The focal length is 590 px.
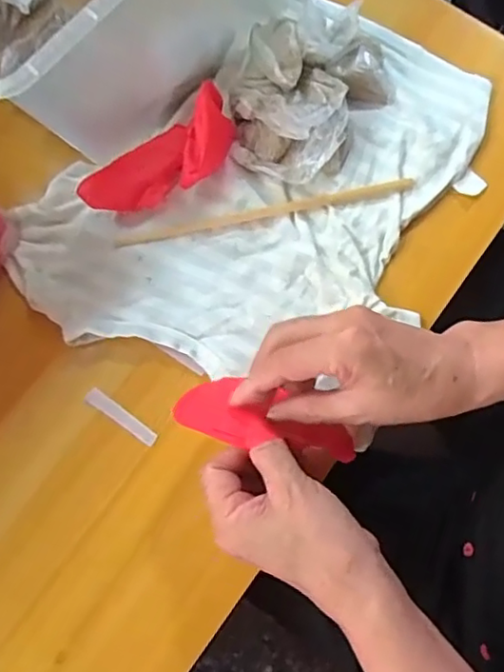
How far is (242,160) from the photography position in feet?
1.499

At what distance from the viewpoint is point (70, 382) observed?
0.459m

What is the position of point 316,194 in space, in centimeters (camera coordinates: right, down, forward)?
(5.1, -10.7, 44.9)

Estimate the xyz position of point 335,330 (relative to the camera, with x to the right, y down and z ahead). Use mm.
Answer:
(48, -3, 327)

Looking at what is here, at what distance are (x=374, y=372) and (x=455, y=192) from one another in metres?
0.193

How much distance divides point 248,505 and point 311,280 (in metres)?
0.173

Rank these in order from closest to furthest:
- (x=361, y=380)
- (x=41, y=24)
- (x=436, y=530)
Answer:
(x=361, y=380) < (x=436, y=530) < (x=41, y=24)

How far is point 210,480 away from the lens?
352mm

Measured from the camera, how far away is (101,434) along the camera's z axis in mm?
447

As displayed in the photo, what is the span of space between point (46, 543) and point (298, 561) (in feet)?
0.666

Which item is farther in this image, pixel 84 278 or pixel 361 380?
pixel 84 278

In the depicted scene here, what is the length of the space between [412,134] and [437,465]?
0.258m

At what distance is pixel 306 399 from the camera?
1.143 ft

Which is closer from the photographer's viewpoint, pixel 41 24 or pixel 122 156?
pixel 122 156

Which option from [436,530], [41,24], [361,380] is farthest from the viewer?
[41,24]

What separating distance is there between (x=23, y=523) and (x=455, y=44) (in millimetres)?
483

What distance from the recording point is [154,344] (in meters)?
0.447

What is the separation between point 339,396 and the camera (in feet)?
1.122

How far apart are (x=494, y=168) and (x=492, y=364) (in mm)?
186

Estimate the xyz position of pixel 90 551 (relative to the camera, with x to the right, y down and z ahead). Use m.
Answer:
(-0.105, 0.147, 0.425)

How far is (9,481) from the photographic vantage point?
44.8 cm

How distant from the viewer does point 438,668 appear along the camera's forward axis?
29.5 centimetres
